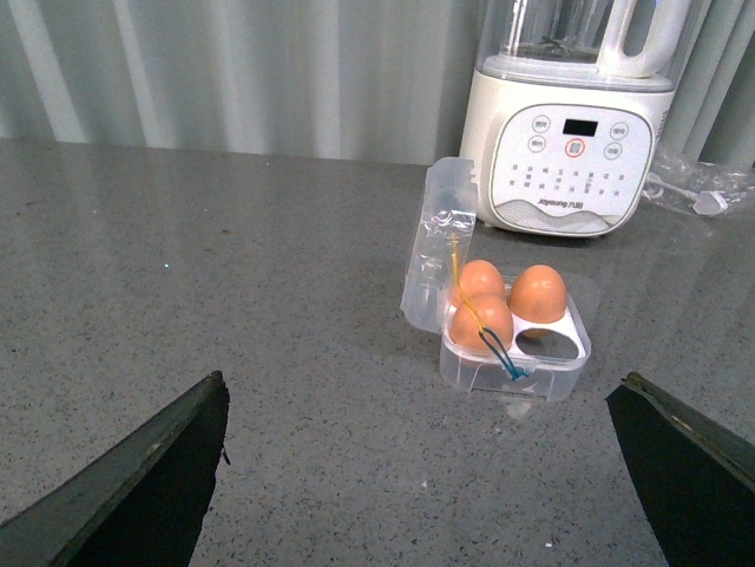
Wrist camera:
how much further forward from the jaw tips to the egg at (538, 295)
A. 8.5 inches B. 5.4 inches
A
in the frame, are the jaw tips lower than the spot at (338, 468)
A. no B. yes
A
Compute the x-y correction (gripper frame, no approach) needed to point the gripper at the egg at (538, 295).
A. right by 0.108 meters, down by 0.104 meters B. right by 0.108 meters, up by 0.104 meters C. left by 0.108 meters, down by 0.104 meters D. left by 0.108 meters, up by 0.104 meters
A
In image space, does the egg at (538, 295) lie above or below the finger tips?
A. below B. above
B
